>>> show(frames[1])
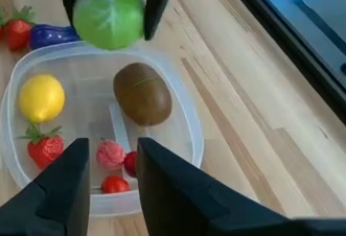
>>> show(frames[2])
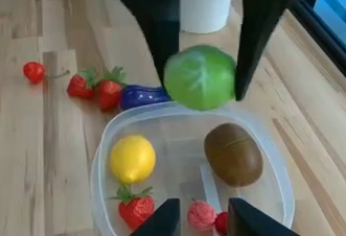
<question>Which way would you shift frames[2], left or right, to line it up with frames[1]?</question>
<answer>Left.</answer>
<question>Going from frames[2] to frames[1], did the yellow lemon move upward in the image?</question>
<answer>Yes.</answer>
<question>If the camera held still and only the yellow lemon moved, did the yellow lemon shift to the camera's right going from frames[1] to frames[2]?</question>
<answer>Yes.</answer>
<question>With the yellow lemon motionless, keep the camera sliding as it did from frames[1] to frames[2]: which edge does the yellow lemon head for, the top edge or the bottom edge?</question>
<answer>The bottom edge.</answer>
